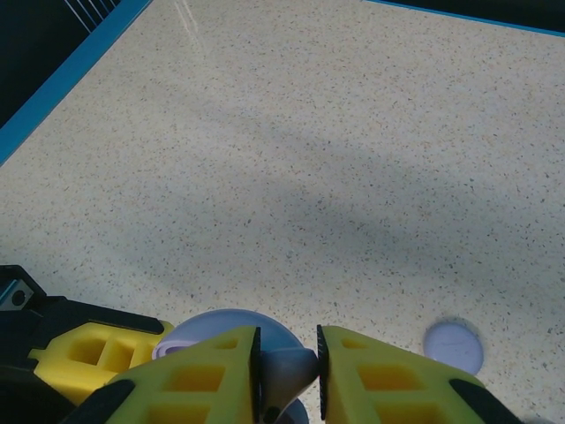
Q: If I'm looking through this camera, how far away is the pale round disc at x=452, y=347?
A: 0.302 meters
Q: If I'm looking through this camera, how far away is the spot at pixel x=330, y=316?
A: 0.348 meters
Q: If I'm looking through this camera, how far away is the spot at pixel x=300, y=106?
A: 0.468 meters
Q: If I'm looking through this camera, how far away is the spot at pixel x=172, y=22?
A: 0.591 meters
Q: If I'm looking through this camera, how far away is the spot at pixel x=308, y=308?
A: 0.355 meters
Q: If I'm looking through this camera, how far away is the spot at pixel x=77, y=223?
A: 0.445 meters
